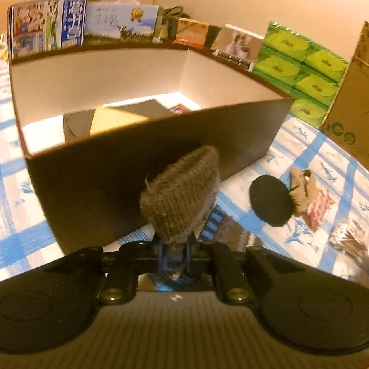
What is the depth value of the knitted sock at column 182, row 193?
A: 24.9 centimetres B: 13.4 centimetres
B: 13.4 centimetres
Has the spot at pixel column 6, row 272 got more than 9.1 centimetres of space between it and the camera?
A: Yes B: No
A: Yes
Measure how far the spot at pixel column 6, row 272 and the knitted sock at column 182, row 193 are from each other.
A: 4.2 centimetres B: 10.8 centimetres C: 17.3 centimetres D: 6.7 centimetres
C: 17.3 centimetres
Check whether the distance from the camera to the spot at pixel column 278, row 62 exceeds 100 centimetres.
A: Yes B: No
B: No
Can you tell how far the spot at pixel column 309, row 210 is from the camera?
A: 50.8 centimetres B: 98.1 centimetres C: 13.6 centimetres D: 26.3 centimetres
D: 26.3 centimetres
The spot at pixel column 183, row 96 or the spot at pixel column 47, row 182, farther from camera?
A: the spot at pixel column 47, row 182 B: the spot at pixel column 183, row 96
B: the spot at pixel column 183, row 96
